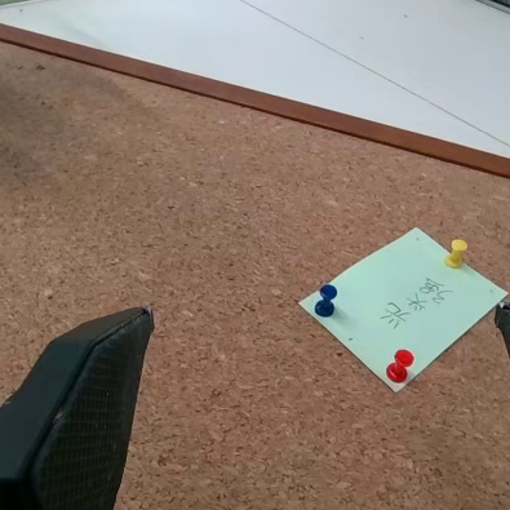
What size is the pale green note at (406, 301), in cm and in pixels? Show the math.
True size ≈ 5.1 cm
Opposite edges: (366, 257), (447, 348)
Apparent size = √((447 − 366)² + (348 − 257)²) = 122 px
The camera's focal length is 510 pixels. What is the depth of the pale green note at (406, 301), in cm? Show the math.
Distance from the camera = focal length × true size / apparent size = 510 × 5.1 / 122 = 21.3 cm
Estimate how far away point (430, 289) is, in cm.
20.9
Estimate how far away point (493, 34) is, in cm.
43.6
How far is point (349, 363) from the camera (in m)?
0.182
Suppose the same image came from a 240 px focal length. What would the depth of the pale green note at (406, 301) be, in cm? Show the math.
Distance from the camera = focal length × true size / apparent size = 240 × 5.1 / 122 = 10.0 cm
